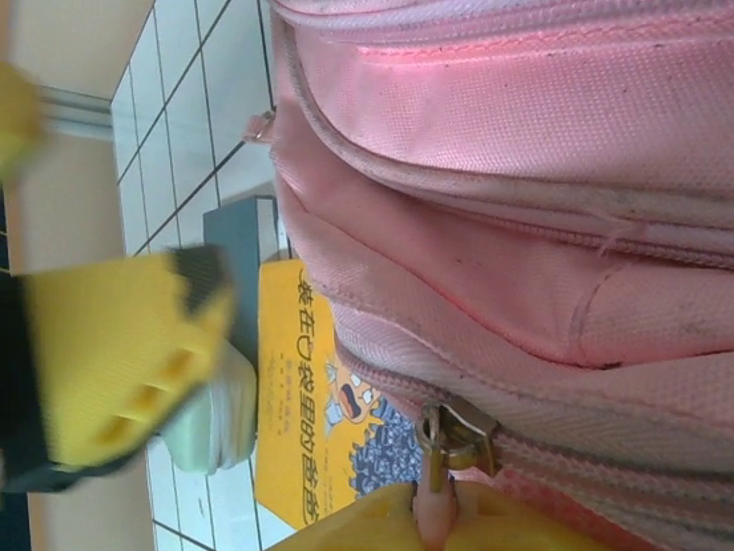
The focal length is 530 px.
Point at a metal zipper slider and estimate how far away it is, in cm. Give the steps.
Position in the image: (456, 433)
Opposite edges: (423, 450), (495, 432)
Apparent span = sqrt((495 - 423)^2 + (450 - 432)^2) = 74 px
Actual span ≈ 1.2 cm
Distance = focal length * actual span / apparent span = 530 * 1.2 / 74 = 8.6 cm
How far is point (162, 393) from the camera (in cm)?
14.1
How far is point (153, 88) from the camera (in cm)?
50.1
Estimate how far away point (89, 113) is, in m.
0.646
